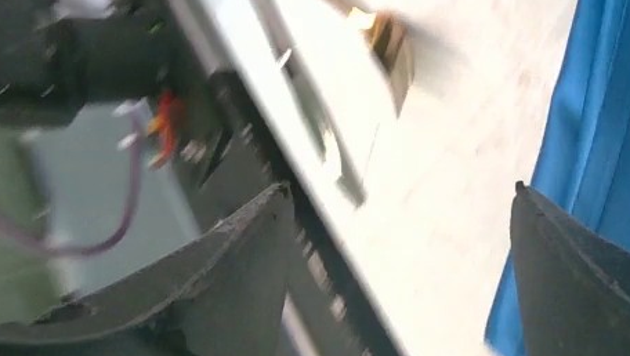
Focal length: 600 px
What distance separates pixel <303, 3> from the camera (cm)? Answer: About 31.1 cm
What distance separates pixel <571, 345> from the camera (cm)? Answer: About 9.1 cm
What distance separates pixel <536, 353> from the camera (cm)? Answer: About 11.5 cm
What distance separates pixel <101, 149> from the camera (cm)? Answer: About 64.9 cm
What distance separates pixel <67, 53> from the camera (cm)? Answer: About 39.6 cm
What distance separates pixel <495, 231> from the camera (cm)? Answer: About 23.4 cm
